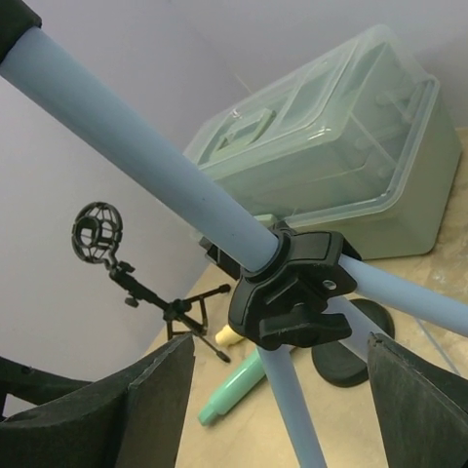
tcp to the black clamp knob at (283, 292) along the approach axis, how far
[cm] 2.8 cm
